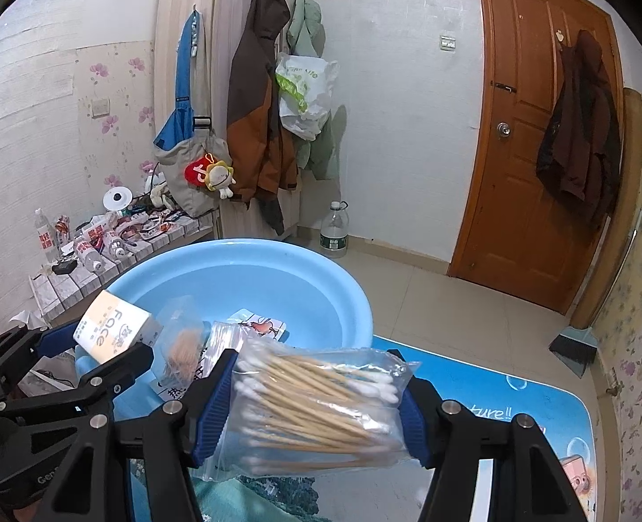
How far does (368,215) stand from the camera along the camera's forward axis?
158.4cm

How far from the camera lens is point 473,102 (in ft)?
3.375

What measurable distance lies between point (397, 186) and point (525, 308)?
3.437 feet

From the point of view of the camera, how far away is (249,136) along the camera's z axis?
2.952 ft

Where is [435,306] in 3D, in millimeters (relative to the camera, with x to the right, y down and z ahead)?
(575, 221, 1266)

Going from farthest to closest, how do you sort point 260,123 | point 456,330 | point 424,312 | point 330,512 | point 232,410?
point 424,312 > point 456,330 > point 260,123 > point 330,512 > point 232,410

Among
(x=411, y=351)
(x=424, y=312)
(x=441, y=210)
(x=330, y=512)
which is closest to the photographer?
(x=330, y=512)

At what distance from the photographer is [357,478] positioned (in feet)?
0.544

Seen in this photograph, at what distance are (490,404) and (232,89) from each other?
3.645 feet

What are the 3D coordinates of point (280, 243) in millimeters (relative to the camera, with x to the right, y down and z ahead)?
(-47, -21, 311)

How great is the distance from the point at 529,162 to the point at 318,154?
1096mm

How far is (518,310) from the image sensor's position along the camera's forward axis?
123.8 centimetres

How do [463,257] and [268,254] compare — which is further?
[463,257]

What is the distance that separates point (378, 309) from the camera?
1.242m

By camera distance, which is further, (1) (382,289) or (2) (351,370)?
(1) (382,289)

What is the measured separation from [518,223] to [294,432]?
1558mm

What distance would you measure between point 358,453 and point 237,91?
3.467 ft

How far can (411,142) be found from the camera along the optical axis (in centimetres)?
128.1

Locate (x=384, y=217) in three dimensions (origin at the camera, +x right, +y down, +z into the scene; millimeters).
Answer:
(368, -256, 1545)

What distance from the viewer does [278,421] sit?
8.5cm

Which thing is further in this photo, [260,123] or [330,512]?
[260,123]

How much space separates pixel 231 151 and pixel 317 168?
1.674ft

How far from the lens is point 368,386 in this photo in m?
0.092
